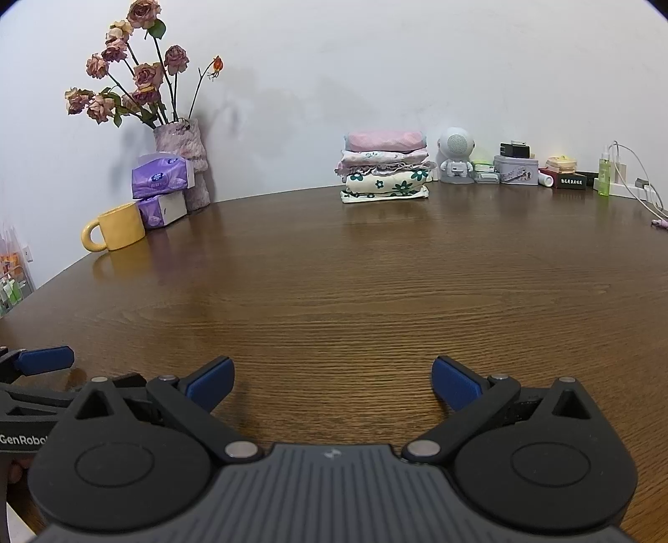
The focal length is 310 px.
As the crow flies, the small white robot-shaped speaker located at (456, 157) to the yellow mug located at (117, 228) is 746mm.
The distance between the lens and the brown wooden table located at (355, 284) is 267mm.
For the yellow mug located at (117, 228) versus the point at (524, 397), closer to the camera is the point at (524, 397).
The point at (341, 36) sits 589mm from the camera.
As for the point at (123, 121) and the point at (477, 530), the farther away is the point at (123, 121).
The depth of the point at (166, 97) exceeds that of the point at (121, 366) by 440mm.
